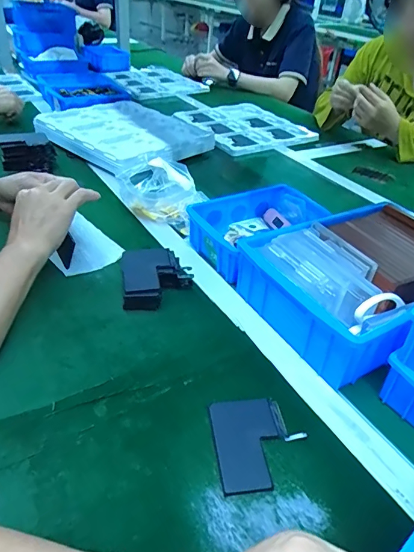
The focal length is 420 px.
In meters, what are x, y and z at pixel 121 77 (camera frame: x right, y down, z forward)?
(-0.322, -0.748, 1.561)

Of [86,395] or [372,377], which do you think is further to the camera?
[372,377]

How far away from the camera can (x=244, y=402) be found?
16.44 inches

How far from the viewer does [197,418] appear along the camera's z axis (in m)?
0.40

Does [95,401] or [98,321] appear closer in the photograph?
[95,401]

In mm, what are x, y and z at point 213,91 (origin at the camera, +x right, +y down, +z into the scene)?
(24, -695, 1564)

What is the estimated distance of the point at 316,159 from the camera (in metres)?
1.05

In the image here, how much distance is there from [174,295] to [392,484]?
321 mm

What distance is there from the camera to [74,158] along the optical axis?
0.93 metres

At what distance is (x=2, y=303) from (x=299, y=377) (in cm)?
32.5

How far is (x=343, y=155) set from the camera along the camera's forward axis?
42.82 inches

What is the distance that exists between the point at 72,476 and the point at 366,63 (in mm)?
1386

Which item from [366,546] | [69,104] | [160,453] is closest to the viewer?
[366,546]

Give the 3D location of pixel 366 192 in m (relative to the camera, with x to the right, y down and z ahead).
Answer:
(0.360, -0.189, 0.936)

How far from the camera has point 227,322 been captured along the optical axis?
0.52 meters

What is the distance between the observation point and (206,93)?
157.6cm

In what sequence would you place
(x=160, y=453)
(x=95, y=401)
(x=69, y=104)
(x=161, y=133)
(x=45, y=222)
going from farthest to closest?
(x=69, y=104)
(x=161, y=133)
(x=45, y=222)
(x=95, y=401)
(x=160, y=453)

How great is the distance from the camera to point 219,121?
1197 millimetres

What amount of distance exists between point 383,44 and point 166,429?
51.57 inches

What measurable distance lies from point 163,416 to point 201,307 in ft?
0.56

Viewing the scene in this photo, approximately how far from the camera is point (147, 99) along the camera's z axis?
1.38m

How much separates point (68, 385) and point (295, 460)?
0.23 m

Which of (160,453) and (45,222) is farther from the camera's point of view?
(45,222)
